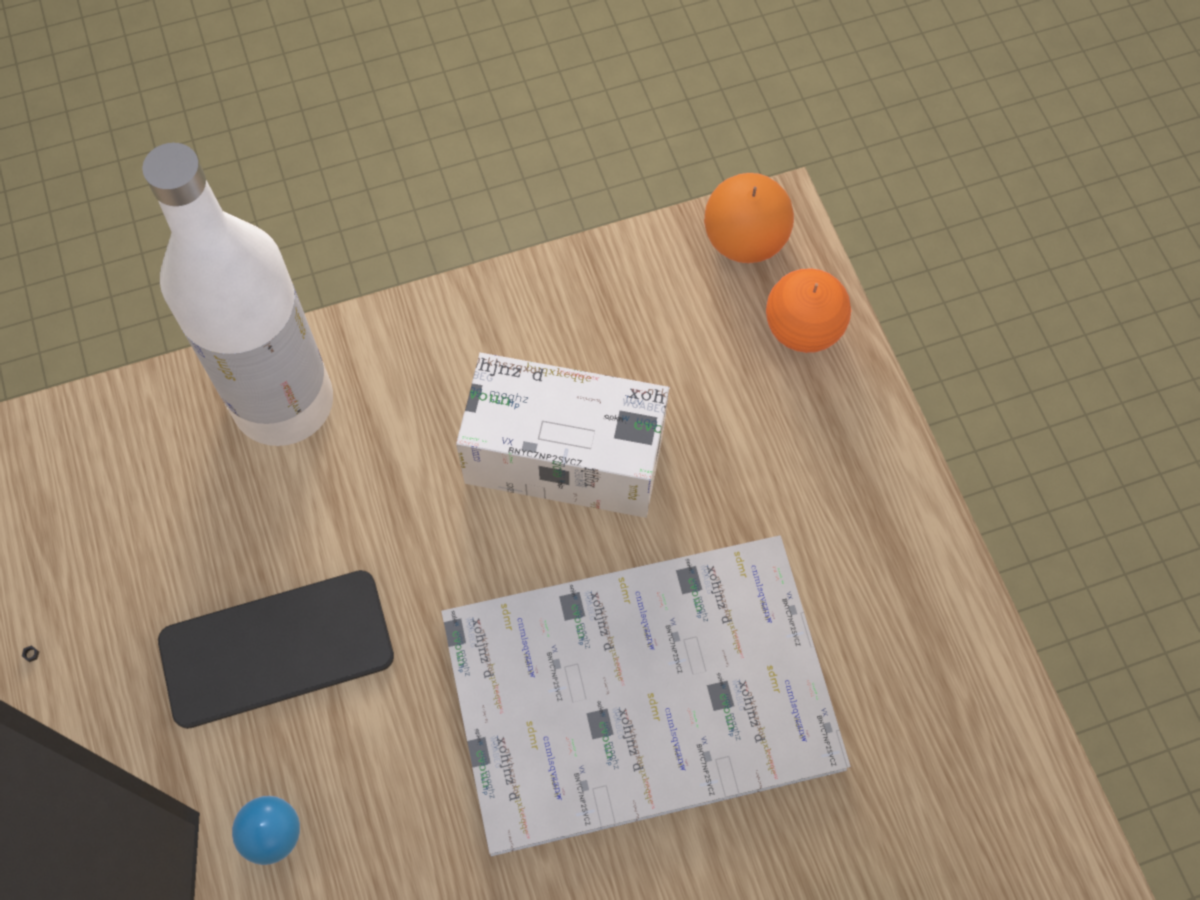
[request] How far away does the spot at 1056,274 sit from the point where this was shot? Round it. Spell it out.
[reply] one hundred ninety-two centimetres
[request] In terms of distance from the camera, does the ball seen at 266,830 exceed the spot at 755,260? Answer yes or no.
[reply] no
[request] Could you estimate how far the phone seen at 274,649 is from the camera? Round it. Spell it out.
[reply] ninety-five centimetres
